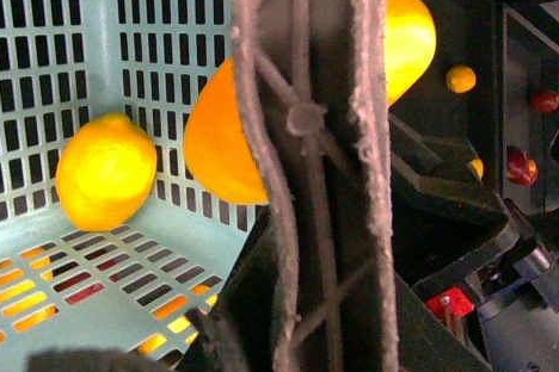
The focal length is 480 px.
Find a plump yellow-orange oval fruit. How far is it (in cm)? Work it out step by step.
Pixel: (106, 166)
Edge pixels: (68, 215), (142, 130)
Apparent size = √((142 - 68)² + (215 - 130)²) = 113 px
Physical size ≈ 7.4 cm
Depth = focal length · physical size / apparent size = 480 · 7.4 / 113 = 31.4 cm
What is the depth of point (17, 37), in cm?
30.2
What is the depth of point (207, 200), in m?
0.31
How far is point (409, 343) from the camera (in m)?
0.07
